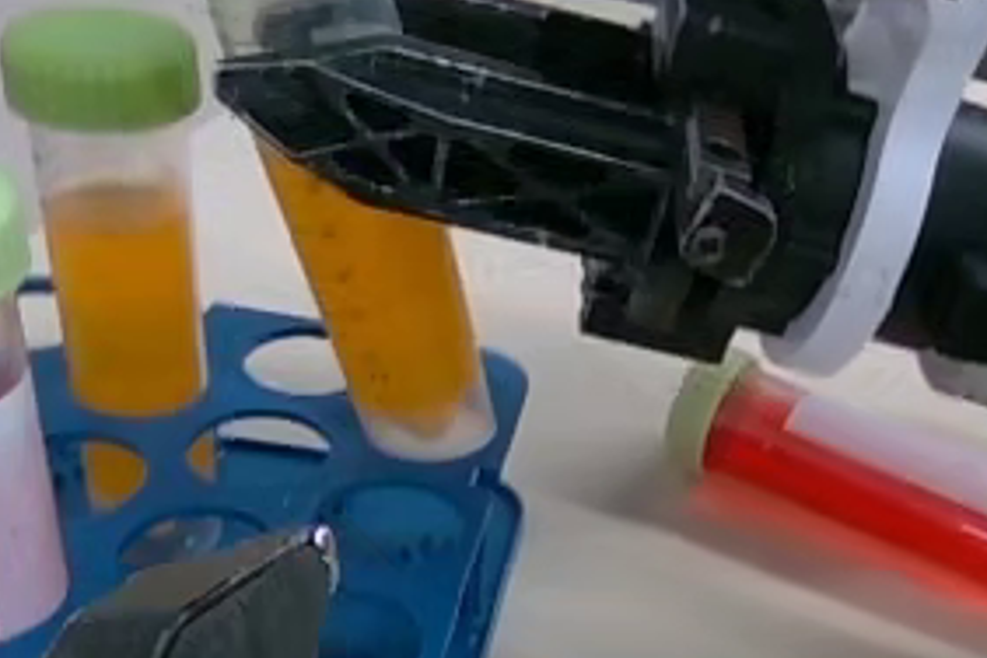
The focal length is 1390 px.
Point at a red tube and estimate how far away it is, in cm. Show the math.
Location: (887, 481)
Endpoints: (871, 538), (917, 432)
Size in pixels = sqrt((917 - 871)^2 + (538 - 432)^2) = 116 px
Physical size ≈ 2.9 cm
Depth = focal length * physical size / size in pixels = 1390 * 2.9 / 116 = 34.8 cm
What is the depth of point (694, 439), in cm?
35.2
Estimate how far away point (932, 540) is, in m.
0.33
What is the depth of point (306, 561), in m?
0.10
